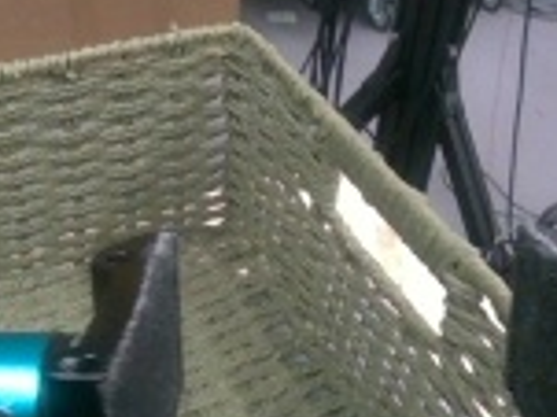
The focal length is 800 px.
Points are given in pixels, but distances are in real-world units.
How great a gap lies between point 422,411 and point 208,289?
134mm

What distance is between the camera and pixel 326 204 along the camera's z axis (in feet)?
1.058

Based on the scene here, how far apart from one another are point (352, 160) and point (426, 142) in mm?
1137

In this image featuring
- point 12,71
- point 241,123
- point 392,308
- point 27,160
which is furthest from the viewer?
point 241,123

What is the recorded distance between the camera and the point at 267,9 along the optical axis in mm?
2193

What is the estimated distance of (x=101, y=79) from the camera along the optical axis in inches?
13.49

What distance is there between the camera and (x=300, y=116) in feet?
1.070

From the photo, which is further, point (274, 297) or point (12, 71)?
point (274, 297)

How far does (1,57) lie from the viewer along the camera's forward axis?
171.3cm

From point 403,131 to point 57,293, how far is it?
106.0 centimetres

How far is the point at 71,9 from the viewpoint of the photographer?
169.6 centimetres

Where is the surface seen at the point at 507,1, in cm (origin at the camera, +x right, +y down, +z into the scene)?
(64.4, -58.0, 231.7)

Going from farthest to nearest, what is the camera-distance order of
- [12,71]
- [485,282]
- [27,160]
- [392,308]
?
[27,160] > [12,71] > [392,308] > [485,282]

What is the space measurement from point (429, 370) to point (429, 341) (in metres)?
0.011

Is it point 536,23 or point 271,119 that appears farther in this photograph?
point 536,23

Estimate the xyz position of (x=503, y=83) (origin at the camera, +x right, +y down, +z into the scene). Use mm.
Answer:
(545, -302, 1982)

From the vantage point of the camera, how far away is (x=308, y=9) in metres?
2.209

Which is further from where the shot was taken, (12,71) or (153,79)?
(153,79)

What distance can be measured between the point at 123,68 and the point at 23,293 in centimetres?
11.9

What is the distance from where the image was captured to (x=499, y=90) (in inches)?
77.20

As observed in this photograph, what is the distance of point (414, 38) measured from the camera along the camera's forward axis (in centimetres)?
126.9

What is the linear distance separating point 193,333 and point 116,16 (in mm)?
1491

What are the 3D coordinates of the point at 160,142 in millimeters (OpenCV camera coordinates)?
(-55, -31, 375)
